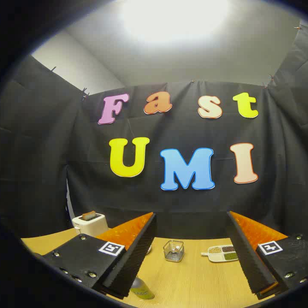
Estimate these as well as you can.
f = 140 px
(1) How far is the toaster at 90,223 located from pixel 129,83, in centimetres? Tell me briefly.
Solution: 275.2 cm or so.
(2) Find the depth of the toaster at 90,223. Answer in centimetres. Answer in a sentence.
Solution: The camera is 59.2 cm from the toaster at 90,223.
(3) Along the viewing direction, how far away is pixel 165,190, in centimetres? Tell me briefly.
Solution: 83.9 cm from the camera.
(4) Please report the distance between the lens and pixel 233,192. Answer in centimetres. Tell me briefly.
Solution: Maybe 72.0 cm.
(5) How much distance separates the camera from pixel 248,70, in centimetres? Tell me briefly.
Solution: About 147.7 cm.
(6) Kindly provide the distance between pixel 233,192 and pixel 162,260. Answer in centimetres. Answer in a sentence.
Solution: It's about 60.5 cm.
